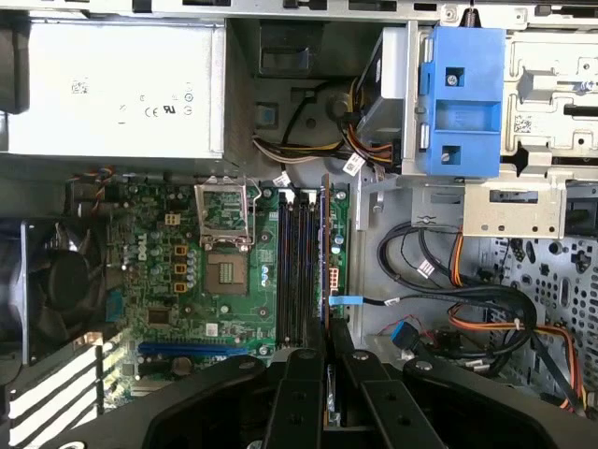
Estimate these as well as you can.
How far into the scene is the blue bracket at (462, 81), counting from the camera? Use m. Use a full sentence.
The camera is separated from the blue bracket at (462, 81) by 0.20 meters.
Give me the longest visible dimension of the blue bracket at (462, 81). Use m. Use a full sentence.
The longest visible dimension of the blue bracket at (462, 81) is 0.08 meters.
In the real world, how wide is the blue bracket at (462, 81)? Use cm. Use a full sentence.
The blue bracket at (462, 81) is approximately 4 centimeters in width.
